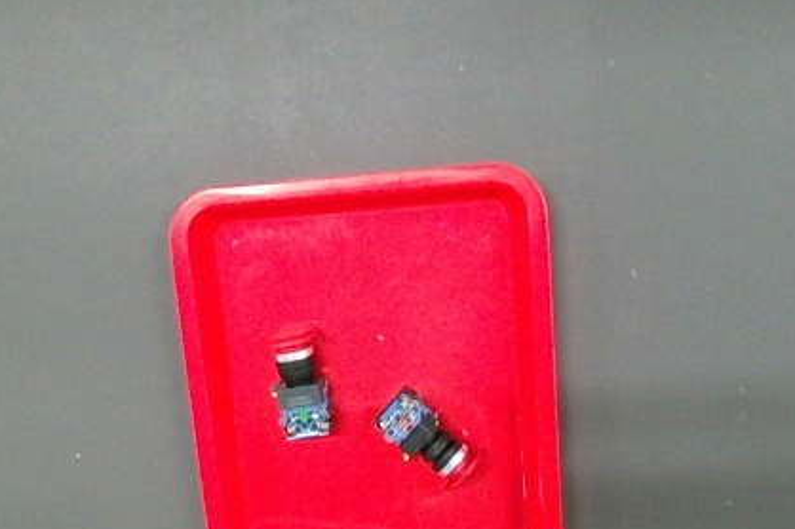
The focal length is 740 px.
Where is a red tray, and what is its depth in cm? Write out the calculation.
Position in the image: (417, 271)
Edge pixels: (194, 418), (556, 385)
Size in pixels = √((556 - 194)² + (418 - 385)²) = 364 px
Real size ≈ 26.6 cm
Distance from the camera = focal length · real size / size in pixels = 740 · 26.6 / 364 = 54.1 cm
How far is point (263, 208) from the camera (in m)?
0.528
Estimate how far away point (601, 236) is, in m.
0.522
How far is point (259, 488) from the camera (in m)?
0.577
